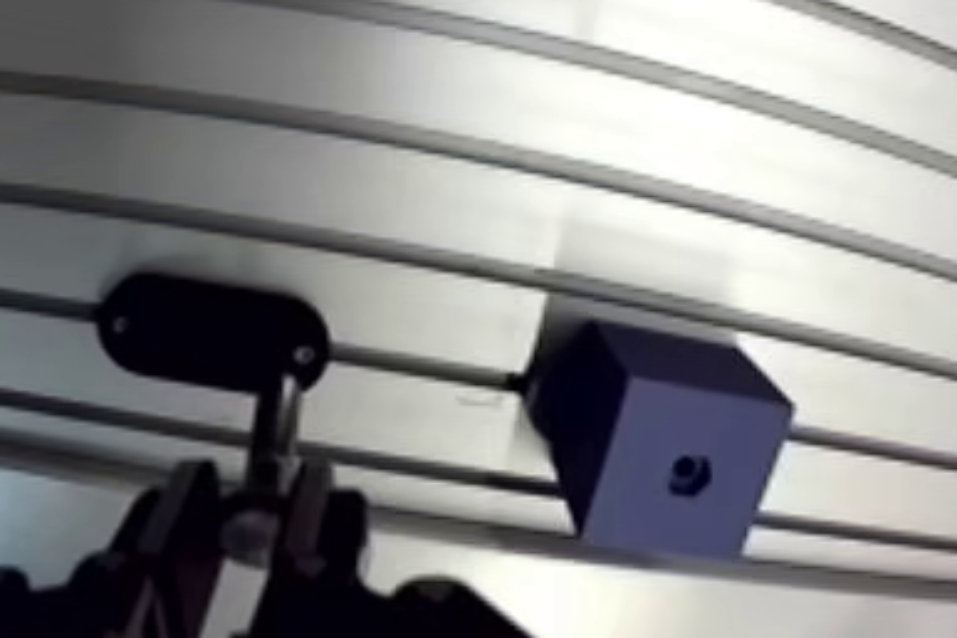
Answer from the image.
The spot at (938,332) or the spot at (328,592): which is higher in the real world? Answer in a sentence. The spot at (328,592) is higher.
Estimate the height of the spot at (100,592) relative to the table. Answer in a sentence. It's 28.9 centimeters up.
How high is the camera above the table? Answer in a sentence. The camera is at 39.8 centimeters.
